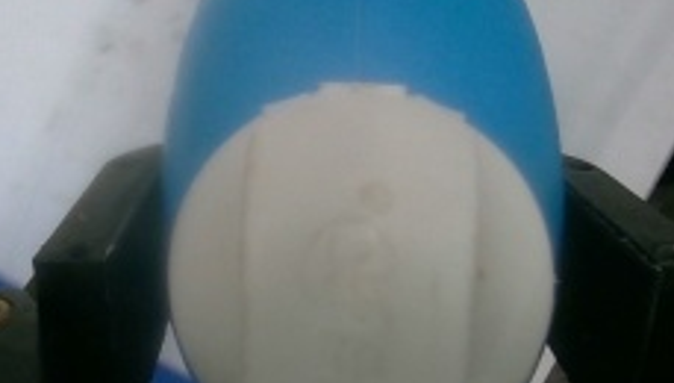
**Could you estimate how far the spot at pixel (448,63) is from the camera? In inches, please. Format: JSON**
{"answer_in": 2.9}

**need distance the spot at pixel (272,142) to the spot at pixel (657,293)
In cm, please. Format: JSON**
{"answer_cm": 4.7}

